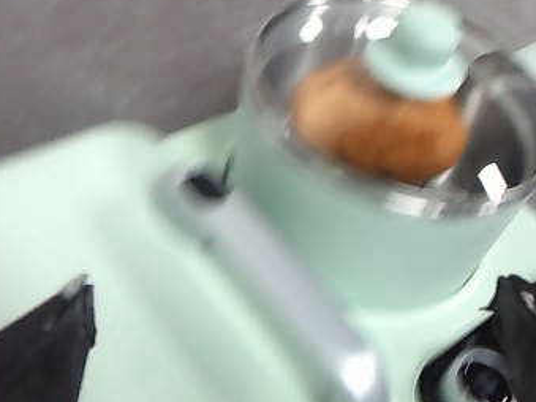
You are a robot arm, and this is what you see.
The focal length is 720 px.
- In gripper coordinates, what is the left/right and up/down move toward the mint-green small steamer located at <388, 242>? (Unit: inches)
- 1.6 inches right, then 3.6 inches down.
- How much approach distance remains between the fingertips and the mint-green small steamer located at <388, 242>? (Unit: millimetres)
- 180 millimetres.
